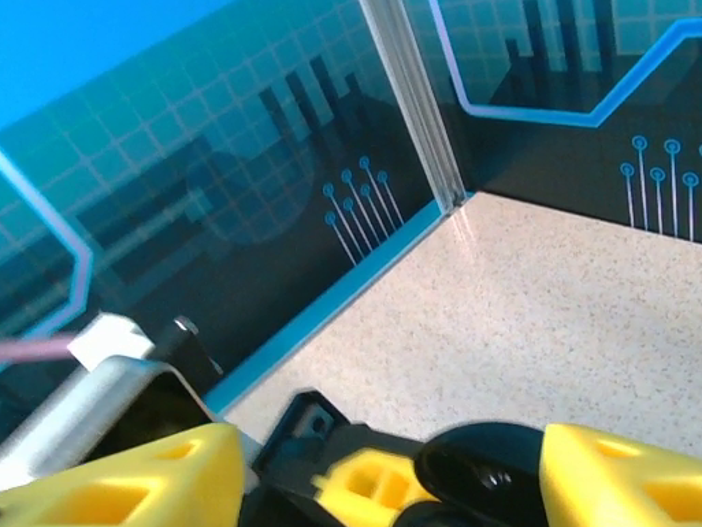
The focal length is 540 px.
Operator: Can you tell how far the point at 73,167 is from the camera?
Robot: 59.8 cm
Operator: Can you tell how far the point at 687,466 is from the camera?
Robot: 7.0 cm
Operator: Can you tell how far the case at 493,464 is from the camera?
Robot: 11.3 cm
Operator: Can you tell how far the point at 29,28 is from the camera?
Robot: 54.1 cm
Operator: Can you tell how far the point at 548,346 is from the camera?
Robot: 57.9 cm
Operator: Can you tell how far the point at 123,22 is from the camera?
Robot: 58.4 cm
